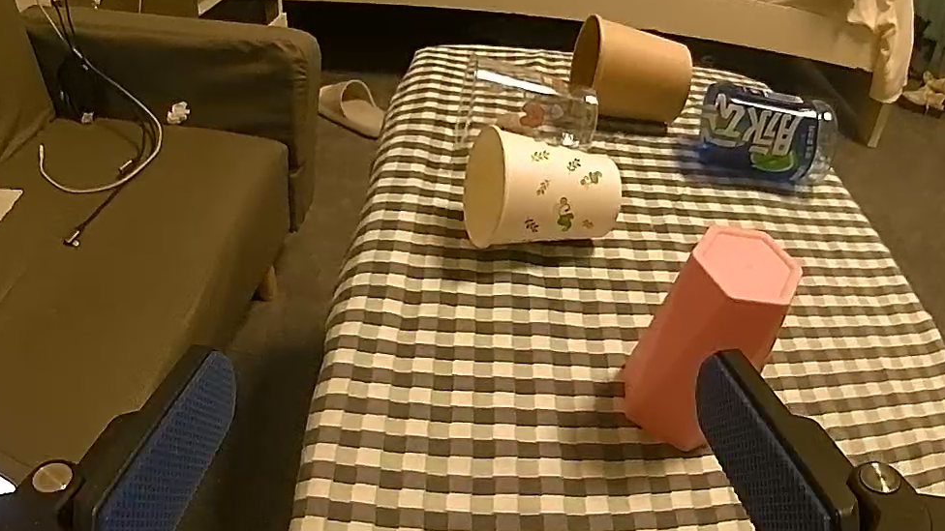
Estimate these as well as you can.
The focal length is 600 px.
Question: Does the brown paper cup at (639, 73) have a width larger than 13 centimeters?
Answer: No

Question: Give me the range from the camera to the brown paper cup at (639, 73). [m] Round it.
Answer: 0.46 meters

